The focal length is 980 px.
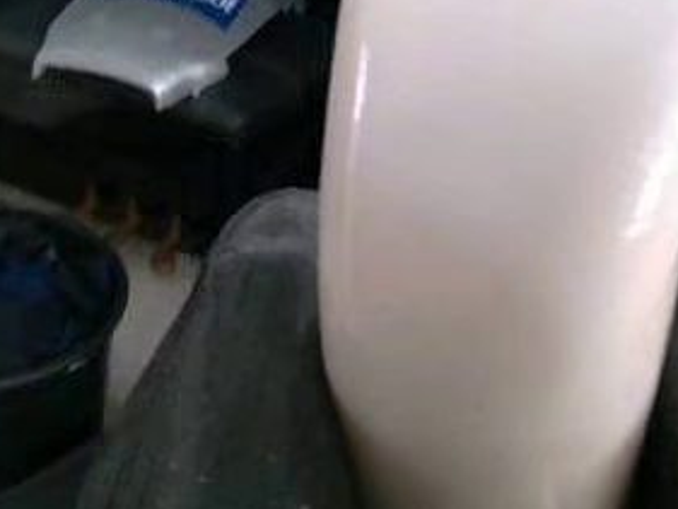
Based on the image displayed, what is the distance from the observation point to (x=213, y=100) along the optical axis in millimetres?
818

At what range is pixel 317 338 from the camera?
0.063 meters

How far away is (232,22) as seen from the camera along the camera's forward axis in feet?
2.829

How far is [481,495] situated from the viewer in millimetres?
63

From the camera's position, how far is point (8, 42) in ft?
2.875

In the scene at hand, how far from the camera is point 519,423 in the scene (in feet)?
0.198

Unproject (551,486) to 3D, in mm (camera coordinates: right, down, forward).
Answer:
(14, 15, 63)

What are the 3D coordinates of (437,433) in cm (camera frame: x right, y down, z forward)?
(0.6, 1.1, 6.2)

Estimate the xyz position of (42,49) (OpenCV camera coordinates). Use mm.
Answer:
(-248, -172, 815)

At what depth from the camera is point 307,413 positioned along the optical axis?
5.9 centimetres

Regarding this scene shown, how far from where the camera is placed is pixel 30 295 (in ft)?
2.891

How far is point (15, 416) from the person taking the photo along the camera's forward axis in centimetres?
81.8
